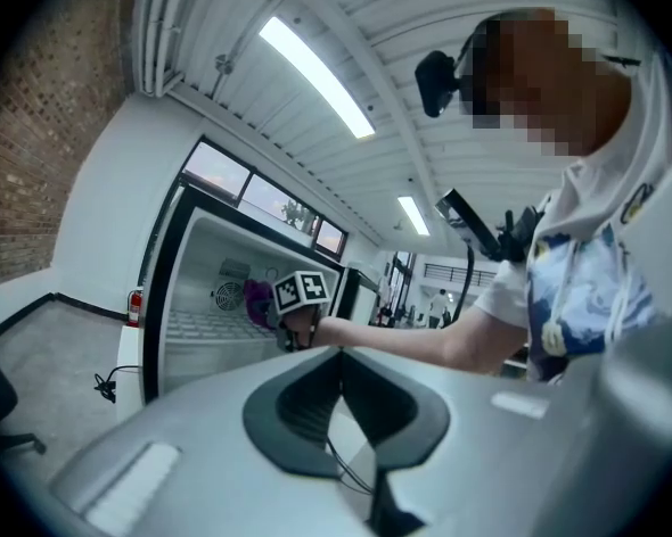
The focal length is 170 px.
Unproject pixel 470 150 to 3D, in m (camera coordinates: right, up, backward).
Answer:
(1.338, 1.163, -1.236)

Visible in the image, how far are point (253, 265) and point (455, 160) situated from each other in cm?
213.5

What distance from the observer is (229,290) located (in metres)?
0.415

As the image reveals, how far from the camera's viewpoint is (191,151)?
153.6 cm

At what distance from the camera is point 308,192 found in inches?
111.36

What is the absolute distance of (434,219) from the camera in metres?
2.497

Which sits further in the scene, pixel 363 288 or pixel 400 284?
pixel 400 284

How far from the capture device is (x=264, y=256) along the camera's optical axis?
0.490 m

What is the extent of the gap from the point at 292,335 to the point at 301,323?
1.53 inches

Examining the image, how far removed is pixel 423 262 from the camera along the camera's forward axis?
160.30 inches

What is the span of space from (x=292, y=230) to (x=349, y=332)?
2934 mm

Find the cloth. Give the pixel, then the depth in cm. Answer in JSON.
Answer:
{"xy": [257, 300], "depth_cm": 37.4}

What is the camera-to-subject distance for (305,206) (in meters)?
3.116

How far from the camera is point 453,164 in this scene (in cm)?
149.4

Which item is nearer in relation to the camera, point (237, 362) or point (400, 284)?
point (237, 362)

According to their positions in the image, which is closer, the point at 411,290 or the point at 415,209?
the point at 415,209

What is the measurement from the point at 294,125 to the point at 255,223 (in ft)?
7.224

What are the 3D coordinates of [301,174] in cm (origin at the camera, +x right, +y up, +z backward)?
(-55.2, 149.6, -250.2)
